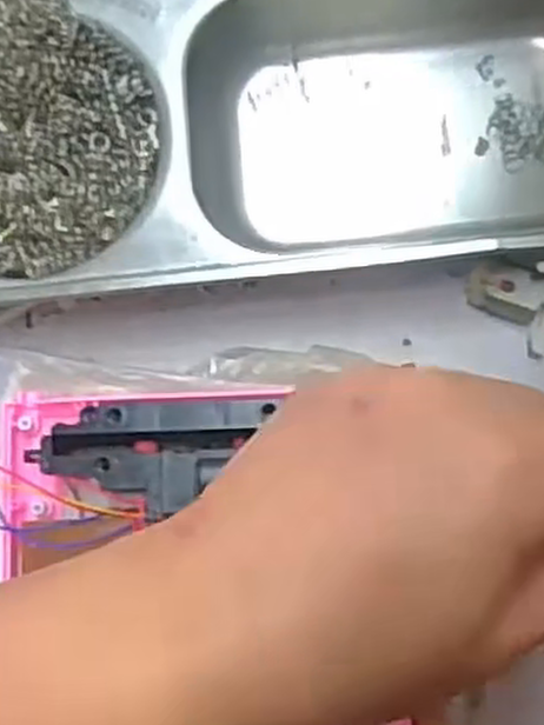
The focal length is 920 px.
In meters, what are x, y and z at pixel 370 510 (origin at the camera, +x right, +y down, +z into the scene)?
(0.020, 0.031, 0.189)

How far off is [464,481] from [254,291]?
0.183 m

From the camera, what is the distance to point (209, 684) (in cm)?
18.4

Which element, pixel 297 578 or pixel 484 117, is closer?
pixel 297 578

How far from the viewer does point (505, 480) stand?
0.186 meters

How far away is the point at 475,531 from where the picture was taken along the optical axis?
7.26 inches

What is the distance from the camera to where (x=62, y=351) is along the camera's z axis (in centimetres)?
35.3

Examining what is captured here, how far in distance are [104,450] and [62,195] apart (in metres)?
0.093

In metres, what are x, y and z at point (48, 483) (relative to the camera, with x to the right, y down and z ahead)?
(-0.076, 0.041, 0.311)

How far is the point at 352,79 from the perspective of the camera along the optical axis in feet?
1.170

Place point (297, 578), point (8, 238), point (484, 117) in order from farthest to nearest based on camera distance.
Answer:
point (484, 117) > point (8, 238) > point (297, 578)

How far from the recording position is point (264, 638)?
7.22 inches

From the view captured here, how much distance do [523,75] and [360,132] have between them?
0.065m

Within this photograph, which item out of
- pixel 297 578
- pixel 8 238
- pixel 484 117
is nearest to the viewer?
pixel 297 578

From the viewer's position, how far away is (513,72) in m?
0.354

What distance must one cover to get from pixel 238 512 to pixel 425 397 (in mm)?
49

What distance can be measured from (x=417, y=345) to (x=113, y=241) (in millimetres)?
118

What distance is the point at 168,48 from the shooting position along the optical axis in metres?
0.327

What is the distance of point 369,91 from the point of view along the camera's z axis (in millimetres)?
357

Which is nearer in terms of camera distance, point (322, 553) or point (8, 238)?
point (322, 553)

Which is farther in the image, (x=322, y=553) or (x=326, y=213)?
(x=326, y=213)

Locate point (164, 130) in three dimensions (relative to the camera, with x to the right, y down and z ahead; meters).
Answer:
(-0.038, -0.081, 0.328)

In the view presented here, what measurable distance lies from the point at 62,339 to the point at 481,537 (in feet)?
0.702
